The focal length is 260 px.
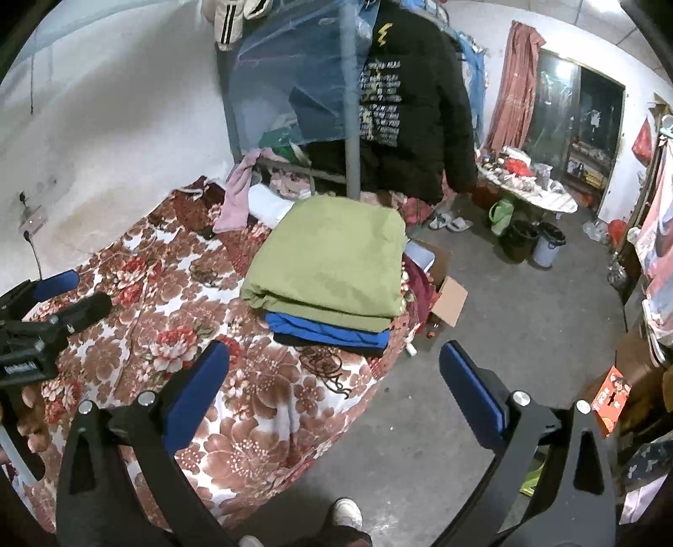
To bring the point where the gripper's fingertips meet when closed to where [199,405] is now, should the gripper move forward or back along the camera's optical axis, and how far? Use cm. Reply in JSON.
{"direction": "back", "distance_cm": 4.9}

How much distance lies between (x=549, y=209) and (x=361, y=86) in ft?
5.632

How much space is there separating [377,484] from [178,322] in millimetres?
933

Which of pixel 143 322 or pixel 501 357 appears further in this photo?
pixel 501 357

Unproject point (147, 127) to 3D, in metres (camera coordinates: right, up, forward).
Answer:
(-0.920, 0.707, 0.851)

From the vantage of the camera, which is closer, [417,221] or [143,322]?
[143,322]

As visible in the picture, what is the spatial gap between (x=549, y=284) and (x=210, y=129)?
248.1 centimetres

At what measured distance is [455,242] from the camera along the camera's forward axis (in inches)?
72.78

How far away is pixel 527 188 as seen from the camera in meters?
1.562

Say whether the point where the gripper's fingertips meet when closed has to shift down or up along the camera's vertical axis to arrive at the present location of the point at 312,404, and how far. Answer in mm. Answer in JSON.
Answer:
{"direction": "down", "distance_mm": 256}

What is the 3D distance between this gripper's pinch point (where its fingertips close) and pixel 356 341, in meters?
0.412

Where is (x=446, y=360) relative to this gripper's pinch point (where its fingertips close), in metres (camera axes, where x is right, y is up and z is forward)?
(0.049, -0.004, -0.023)

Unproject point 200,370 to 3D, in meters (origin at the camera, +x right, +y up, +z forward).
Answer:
(-0.053, -0.038, 0.085)

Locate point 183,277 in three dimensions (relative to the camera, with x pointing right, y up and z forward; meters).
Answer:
(-0.583, -0.017, 0.864)

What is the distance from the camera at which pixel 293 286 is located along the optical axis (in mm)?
480

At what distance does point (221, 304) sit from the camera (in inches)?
29.72

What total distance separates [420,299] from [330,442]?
0.517 metres

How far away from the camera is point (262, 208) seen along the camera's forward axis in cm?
106.3

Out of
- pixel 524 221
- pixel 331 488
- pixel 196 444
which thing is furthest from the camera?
pixel 524 221

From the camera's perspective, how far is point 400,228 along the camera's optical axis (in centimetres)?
63.7

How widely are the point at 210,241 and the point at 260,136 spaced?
1.909ft

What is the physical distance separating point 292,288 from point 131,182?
1140 mm

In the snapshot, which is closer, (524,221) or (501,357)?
(501,357)

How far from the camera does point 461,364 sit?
0.303 feet

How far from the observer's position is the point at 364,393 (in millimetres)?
622

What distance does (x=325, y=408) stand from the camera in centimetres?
53.7

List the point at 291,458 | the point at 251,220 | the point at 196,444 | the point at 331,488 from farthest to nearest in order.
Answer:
the point at 251,220 > the point at 331,488 > the point at 291,458 > the point at 196,444
